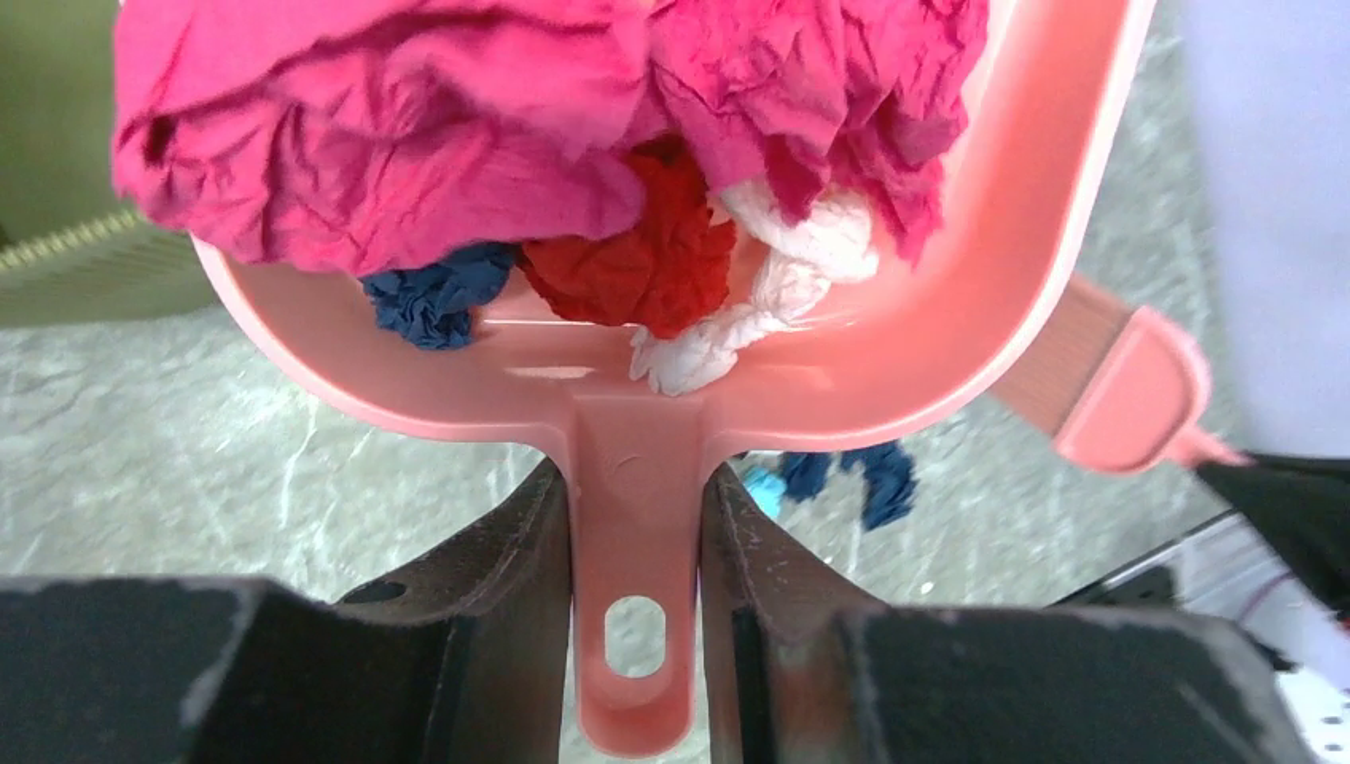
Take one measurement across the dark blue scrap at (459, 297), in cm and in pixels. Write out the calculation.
Real size ~ 2.6 cm
Endpoints: (377, 323), (505, 284)
Size in pixels = sqrt((505 - 377)**2 + (323 - 284)**2) = 134 px
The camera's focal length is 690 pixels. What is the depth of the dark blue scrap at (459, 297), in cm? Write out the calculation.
Distance = focal length * real size / size in pixels = 690 * 2.6 / 134 = 13.4 cm
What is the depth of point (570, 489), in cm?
12.4
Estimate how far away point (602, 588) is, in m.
0.133
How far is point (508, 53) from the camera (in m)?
0.081
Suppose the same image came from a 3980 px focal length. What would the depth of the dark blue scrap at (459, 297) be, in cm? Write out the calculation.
Distance = focal length * real size / size in pixels = 3980 * 2.6 / 134 = 77.2 cm
